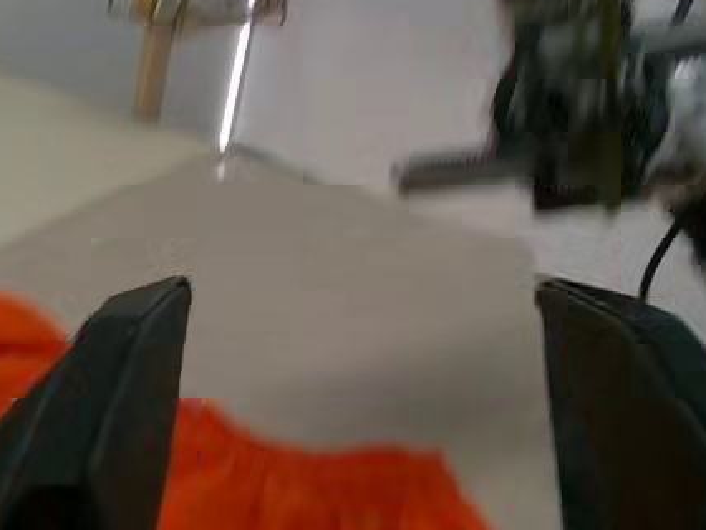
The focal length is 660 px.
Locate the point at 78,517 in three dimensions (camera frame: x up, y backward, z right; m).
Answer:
(-0.024, -0.059, -0.026)

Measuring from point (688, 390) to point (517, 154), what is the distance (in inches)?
6.82

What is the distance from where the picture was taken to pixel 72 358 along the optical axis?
0.071 metres

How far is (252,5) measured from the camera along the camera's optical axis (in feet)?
2.936

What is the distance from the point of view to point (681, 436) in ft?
0.225

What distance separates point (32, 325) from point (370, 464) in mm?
188

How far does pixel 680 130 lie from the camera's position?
11.18 inches

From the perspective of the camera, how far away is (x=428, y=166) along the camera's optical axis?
240mm

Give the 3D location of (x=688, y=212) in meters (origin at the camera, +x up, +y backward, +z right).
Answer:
(0.026, -0.333, 0.164)

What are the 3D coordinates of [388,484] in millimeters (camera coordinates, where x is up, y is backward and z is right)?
(-107, -321, 17)

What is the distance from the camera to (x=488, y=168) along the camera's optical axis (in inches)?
9.28

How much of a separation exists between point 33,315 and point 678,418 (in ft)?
1.088

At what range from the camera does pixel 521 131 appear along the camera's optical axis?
0.234 m

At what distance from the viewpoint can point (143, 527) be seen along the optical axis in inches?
2.87

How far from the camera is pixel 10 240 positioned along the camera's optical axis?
19.20 inches
